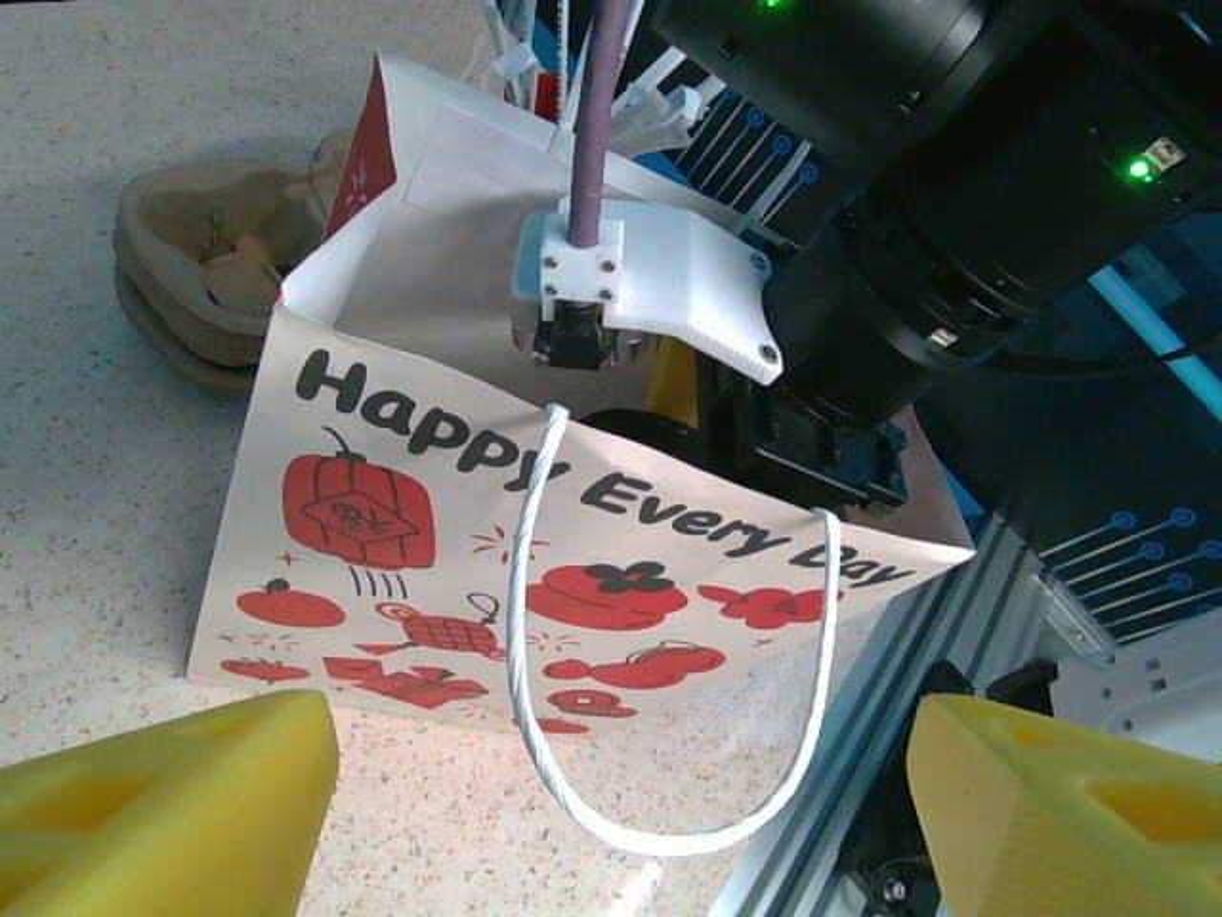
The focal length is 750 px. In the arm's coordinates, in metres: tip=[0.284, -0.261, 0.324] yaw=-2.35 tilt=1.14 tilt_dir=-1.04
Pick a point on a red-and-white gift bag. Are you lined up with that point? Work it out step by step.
Red-and-white gift bag: at (358, 581)
Going straight down, the gripper lands at: (277, 892)
Offset right in the image ≈ -0.014 m, ignoring height (the point only appears right of the landing spot because of the viewpoint)
Offset up in the image ≈ 0.081 m
Image right, in the arm's axes = (cos(yaw), sin(yaw)) = (cos(-2.35), sin(-2.35)) = (-0.703, -0.711)
Image up, in the arm's axes = (-sin(yaw), cos(yaw)) = (0.711, -0.703)
Move = offset right × image right + offset up × image up = -0.014 × (-0.703, -0.711) + 0.081 × (0.711, -0.703) = (0.067, -0.047) m
New position = tip + move = (0.284, -0.261) + (0.067, -0.047) = (0.351, -0.308) m
Length of the move = √(0.067² + (-0.047)²) = 0.082 m
Lined up (within 0.02 m)? 0.082 ≥ 0.02, so no
